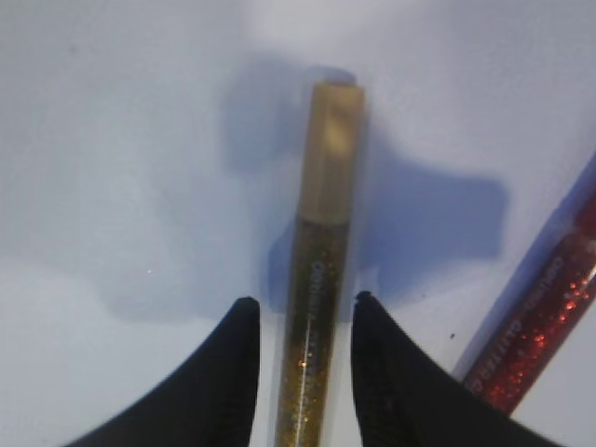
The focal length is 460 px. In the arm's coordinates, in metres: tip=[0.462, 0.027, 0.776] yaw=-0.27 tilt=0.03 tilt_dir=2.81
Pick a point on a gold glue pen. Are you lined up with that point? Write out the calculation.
Gold glue pen: at (321, 270)
Where the gripper would land: (307, 324)
Gap right in the picture ~ 0.003 m
Gap up in the picture ~ 0.016 m
Picture right, in the arm's axes = (cos(yaw), sin(yaw)) = (cos(-0.27), sin(-0.27)) = (0.964, -0.267)
Picture up, in the arm's axes = (-sin(yaw), cos(yaw)) = (0.267, 0.964)
Move = gap right * picture right + gap up * picture up = 0.003 * (0.964, -0.267) + 0.016 * (0.267, 0.964) = (0.007, 0.015) m
Goal = tip + move = (0.462, 0.027) + (0.007, 0.015) = (0.469, 0.042) m
Length of the move = sqrt(0.007**2 + 0.015**2) = 0.017 m
Lined up (within 0.02 m)? 0.017 < 0.02, so yes
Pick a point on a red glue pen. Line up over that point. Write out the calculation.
Red glue pen: at (545, 308)
Where the gripper would land: (307, 324)
Gap right in the picture ~ 0.060 m
Gap up in the picture ~ 0.006 m
Picture right, in the arm's axes = (cos(yaw), sin(yaw)) = (cos(-0.27), sin(-0.27)) = (0.964, -0.267)
Picture up, in the arm's axes = (-sin(yaw), cos(yaw)) = (0.267, 0.964)
Move = gap right * picture right + gap up * picture up = 0.060 * (0.964, -0.267) + 0.006 * (0.267, 0.964) = (0.059, -0.010) m
Goal = tip + move = (0.462, 0.027) + (0.059, -0.010) = (0.521, 0.017) m
Length of the move = sqrt(0.059**2 + (-0.010)**2) = 0.060 m
Lined up already (within 0.02 m)? 0.060 >= 0.02, so no
